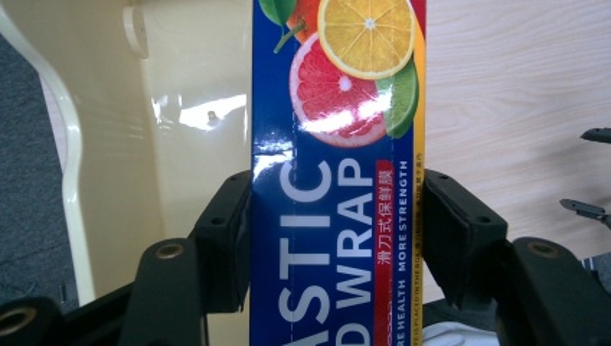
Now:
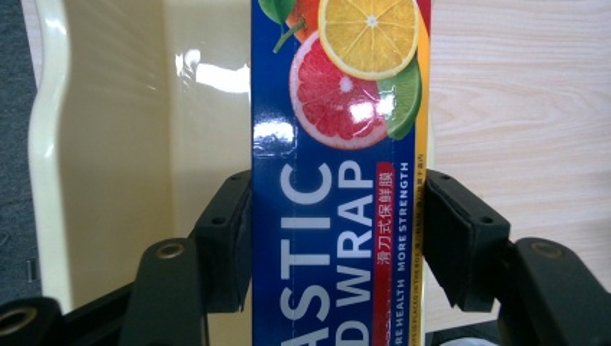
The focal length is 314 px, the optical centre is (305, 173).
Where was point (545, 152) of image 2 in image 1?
[468, 150]
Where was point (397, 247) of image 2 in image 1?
moved
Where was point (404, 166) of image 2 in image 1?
moved
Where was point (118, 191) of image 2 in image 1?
[120, 219]
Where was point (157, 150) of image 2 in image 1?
[148, 189]
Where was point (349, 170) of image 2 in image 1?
moved
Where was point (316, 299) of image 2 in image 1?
moved
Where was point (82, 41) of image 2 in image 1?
[89, 127]
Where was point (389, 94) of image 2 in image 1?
moved
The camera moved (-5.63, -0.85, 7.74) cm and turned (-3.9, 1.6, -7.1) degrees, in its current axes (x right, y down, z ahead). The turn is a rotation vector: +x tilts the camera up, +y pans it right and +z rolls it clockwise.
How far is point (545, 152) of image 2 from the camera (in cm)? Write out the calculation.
Match in image 1: (468, 150)
Lens distortion: small
Without the rotation = (468, 150) rotated by (3.9, -1.6, 7.1) degrees = (461, 149)
Shift in x = 461 - 545 = -84 px
Pixels from centre = 461 - 305 = 156 px
Depth = (focal length × move right - pixels from centre × move ahead) / shift = (314 × (-5.63) - 156 × 7.74) / (-84) = (-1767.82 - 1207.44) / (-84) = -2975.26 / (-84) = 35.4 cm
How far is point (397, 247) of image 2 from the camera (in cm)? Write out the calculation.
Match in image 1: it moved, so can't triangulate
Depth by eye ≈ 9.1 cm
